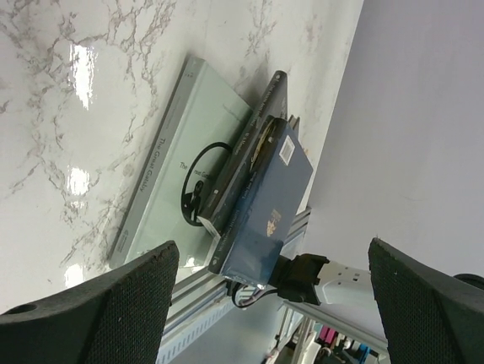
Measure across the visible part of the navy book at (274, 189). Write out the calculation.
Real size ≈ 21.6 cm
Opposite edges: (235, 280), (297, 138)
Size in pixels = √((297 − 235)² + (280 − 138)²) = 155 px
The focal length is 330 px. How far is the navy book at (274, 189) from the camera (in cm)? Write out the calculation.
Depth = focal length × real size ÷ size in pixels = 330 × 21.6 ÷ 155 = 46.0 cm
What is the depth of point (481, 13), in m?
0.672
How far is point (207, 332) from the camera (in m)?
0.575
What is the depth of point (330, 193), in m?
0.890
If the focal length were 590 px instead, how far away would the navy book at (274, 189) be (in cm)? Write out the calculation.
Depth = focal length × real size ÷ size in pixels = 590 × 21.6 ÷ 155 = 82.2 cm
